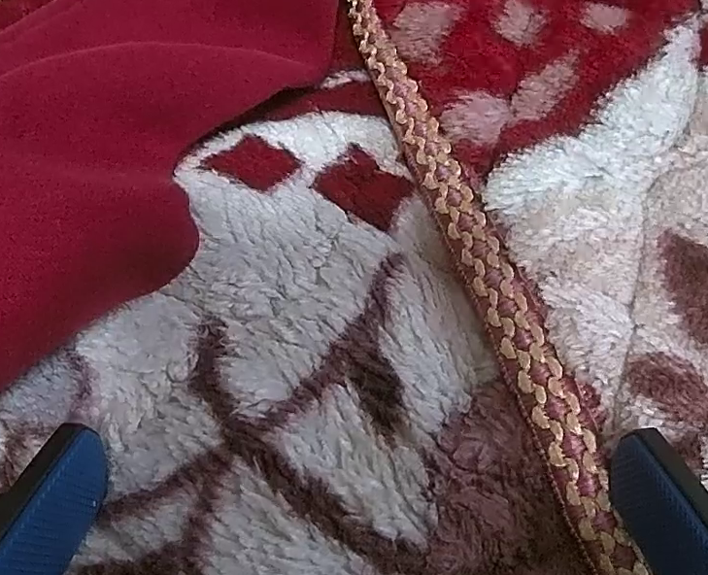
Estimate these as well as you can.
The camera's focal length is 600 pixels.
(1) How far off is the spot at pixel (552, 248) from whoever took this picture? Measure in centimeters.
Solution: Around 14.0 cm
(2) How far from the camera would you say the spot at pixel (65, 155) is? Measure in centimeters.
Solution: Around 11.6 cm
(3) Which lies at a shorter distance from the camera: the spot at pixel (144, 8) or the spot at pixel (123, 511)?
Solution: The spot at pixel (123, 511)
